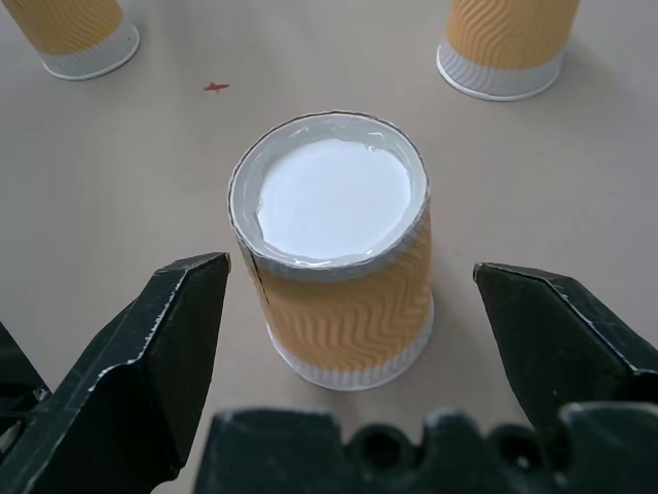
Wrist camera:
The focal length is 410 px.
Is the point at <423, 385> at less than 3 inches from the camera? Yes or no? No.
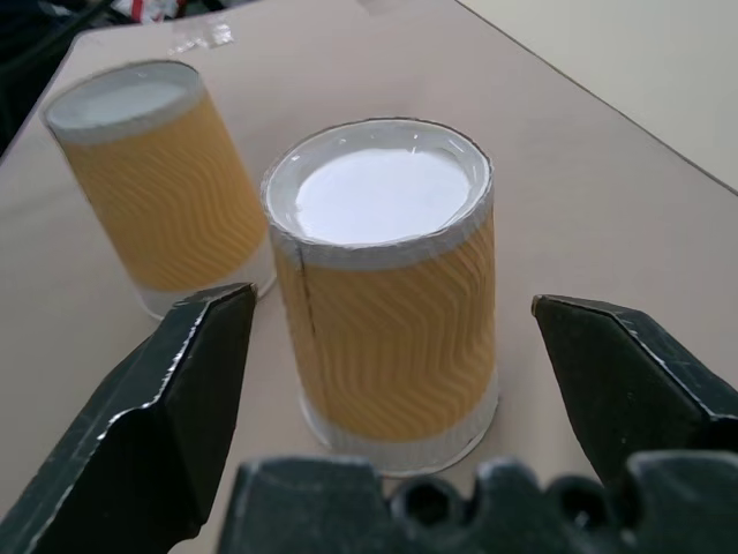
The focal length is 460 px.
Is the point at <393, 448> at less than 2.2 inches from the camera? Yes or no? No.
